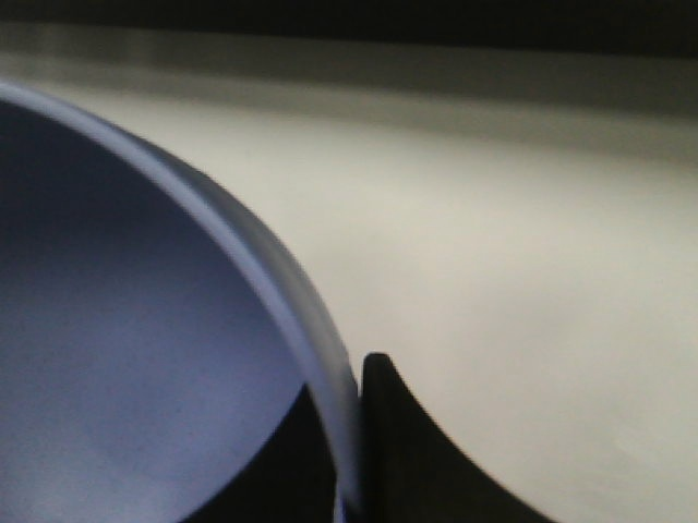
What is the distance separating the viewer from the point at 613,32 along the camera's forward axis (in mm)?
201

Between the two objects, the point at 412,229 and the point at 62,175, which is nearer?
the point at 62,175

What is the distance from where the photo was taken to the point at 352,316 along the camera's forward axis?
0.38 m

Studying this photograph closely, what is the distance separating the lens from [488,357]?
1.106 ft

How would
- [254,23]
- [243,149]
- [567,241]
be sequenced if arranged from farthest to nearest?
[243,149]
[567,241]
[254,23]

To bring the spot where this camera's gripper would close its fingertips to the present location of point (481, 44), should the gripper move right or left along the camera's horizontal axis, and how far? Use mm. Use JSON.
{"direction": "right", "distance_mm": 53}

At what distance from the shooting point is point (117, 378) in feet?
0.50

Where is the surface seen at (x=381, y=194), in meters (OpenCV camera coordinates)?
(0.018, -0.036, 0.343)

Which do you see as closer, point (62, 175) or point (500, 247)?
point (62, 175)

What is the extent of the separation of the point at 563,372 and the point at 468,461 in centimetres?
26.7

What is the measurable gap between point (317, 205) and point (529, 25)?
19.1cm

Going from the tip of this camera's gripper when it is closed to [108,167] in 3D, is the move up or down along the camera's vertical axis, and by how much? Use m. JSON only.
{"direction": "up", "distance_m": 0.052}

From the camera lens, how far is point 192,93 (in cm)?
39.6

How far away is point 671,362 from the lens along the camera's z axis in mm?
285

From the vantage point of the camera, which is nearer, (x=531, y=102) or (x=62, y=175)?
(x=62, y=175)

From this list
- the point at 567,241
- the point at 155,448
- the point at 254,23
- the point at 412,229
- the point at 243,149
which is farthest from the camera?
the point at 243,149

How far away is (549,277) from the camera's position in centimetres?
30.5

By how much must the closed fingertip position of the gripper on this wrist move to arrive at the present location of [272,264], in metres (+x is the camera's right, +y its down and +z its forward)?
(-0.020, -0.029, 0.008)

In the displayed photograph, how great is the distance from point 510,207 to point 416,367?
130 mm

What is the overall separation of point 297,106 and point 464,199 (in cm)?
12.8

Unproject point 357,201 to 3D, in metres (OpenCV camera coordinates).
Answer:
(0.003, -0.033, 0.353)

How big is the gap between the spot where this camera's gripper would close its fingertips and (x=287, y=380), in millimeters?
29

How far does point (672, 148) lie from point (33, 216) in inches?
10.59

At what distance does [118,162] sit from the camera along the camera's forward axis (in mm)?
128

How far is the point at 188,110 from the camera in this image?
1.320ft

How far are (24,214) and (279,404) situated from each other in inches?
3.20

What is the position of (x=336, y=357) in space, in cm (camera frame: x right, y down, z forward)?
(-0.4, 2.3, 11.2)
